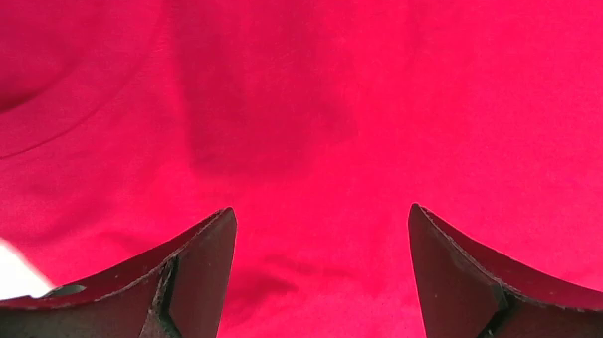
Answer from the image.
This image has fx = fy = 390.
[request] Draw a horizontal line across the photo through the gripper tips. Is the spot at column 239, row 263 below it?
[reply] Yes.
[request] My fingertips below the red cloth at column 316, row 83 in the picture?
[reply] Yes.
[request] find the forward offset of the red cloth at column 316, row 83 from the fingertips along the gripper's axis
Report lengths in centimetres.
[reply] In the gripper's forward direction, the gap from the tips to the red cloth at column 316, row 83 measures 5.4 cm.
